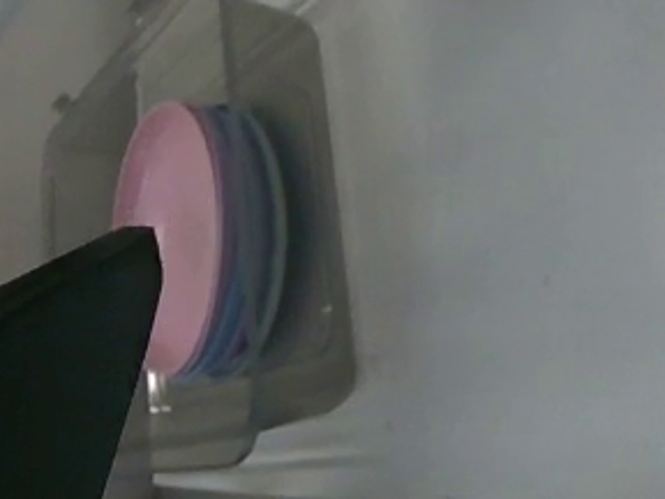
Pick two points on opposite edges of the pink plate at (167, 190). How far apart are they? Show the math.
Physical span: about 19.1 cm
Opposite edges: (168, 105), (168, 373)
Span in the image = 373 - 105 = 268 px
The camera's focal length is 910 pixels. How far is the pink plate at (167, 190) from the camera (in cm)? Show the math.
Distance from the camera = focal length * physical span / span in the image = 910 * 19.1 / 268 = 64.9 cm
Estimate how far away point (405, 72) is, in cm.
53.4
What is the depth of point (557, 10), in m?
0.434
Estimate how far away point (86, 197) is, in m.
0.859
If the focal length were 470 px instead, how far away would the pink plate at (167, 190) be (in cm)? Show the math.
Distance from the camera = focal length * physical span / span in the image = 470 * 19.1 / 268 = 33.5 cm
